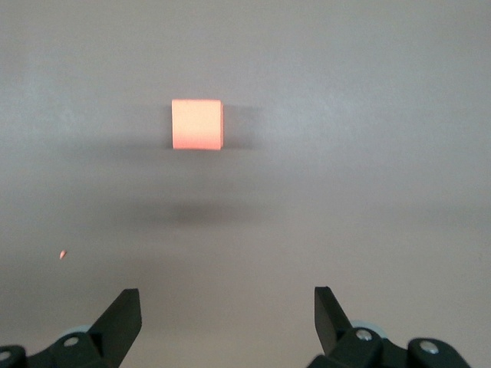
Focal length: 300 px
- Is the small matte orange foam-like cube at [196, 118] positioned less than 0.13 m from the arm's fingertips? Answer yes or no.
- no
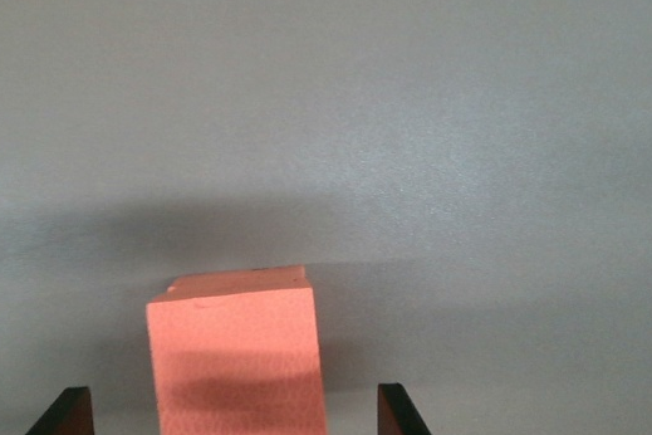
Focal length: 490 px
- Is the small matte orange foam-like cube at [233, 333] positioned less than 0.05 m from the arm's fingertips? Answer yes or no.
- yes
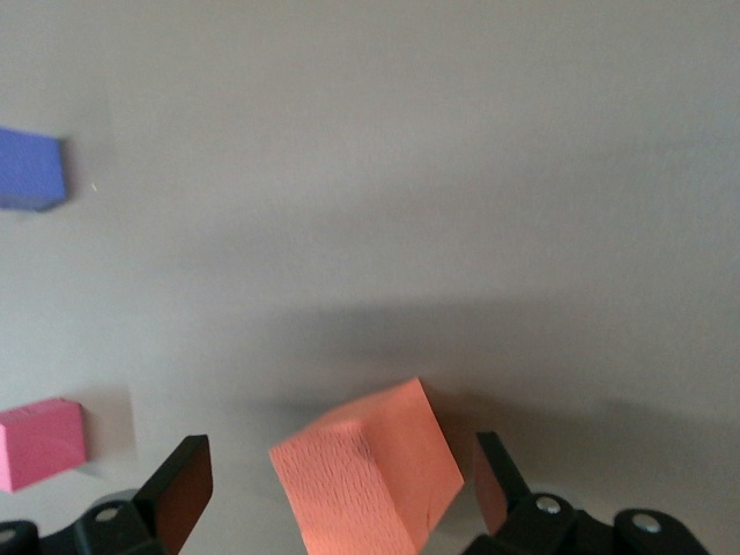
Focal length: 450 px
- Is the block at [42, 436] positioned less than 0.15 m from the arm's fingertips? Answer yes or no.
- no
